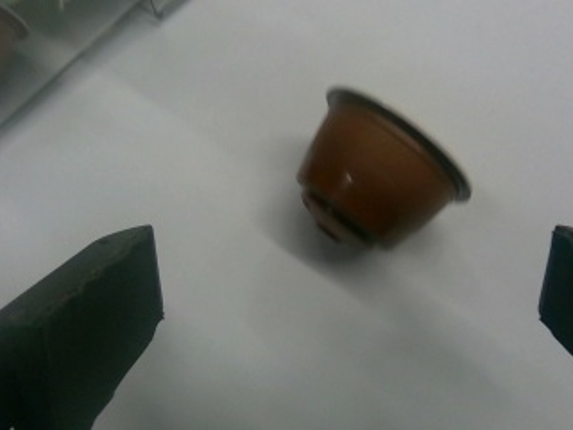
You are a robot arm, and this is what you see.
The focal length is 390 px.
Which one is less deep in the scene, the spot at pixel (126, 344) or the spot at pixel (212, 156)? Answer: the spot at pixel (126, 344)
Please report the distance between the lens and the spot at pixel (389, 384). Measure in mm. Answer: roughly 119 millimetres
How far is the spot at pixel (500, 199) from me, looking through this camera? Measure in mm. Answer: roughly 142 millimetres
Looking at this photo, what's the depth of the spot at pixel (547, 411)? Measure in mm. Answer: roughly 116 millimetres
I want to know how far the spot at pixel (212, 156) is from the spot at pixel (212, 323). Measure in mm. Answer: roughly 60 millimetres
